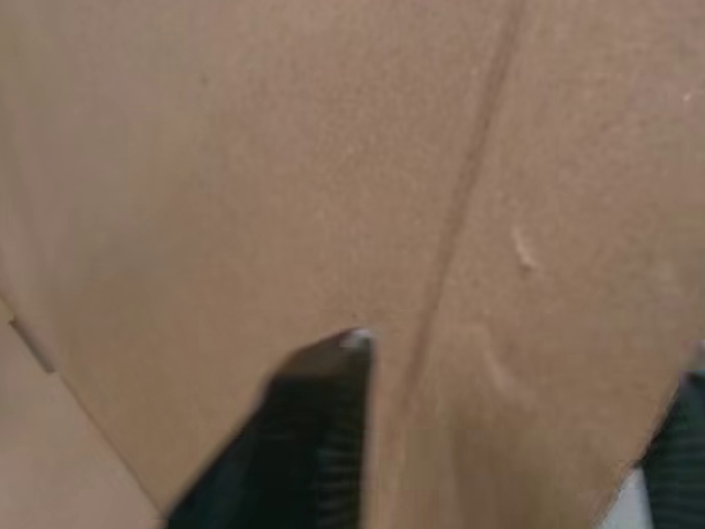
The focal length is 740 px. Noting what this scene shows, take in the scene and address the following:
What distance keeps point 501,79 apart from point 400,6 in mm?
20

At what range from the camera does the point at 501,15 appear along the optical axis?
8.2cm

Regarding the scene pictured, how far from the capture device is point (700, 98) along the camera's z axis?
0.063 meters

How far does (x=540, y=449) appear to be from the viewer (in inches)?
3.43

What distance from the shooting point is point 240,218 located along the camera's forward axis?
137mm

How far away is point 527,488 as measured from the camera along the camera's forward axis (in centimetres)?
9.1

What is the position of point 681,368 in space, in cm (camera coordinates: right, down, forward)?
(3.2, 1.0, 6.8)

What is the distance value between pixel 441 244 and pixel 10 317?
0.233 meters

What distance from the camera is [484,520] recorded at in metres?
0.099

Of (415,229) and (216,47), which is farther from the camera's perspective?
(216,47)

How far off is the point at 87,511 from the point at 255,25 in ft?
0.548

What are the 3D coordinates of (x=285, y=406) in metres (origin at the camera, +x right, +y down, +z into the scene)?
(-0.006, 0.014, 0.073)

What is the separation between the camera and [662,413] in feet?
0.233

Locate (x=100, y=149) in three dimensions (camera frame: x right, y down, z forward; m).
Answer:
(-0.058, -0.027, 0.180)

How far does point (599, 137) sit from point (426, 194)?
31mm

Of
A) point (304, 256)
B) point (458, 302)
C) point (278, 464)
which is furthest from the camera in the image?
point (304, 256)

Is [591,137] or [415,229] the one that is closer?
[591,137]

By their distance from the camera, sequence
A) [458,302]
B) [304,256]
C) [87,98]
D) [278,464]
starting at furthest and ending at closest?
[87,98], [304,256], [458,302], [278,464]

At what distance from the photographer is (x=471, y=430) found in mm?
98

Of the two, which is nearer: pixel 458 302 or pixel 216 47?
pixel 458 302

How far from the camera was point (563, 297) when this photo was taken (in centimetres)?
8.0

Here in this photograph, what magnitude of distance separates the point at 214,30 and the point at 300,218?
0.036m
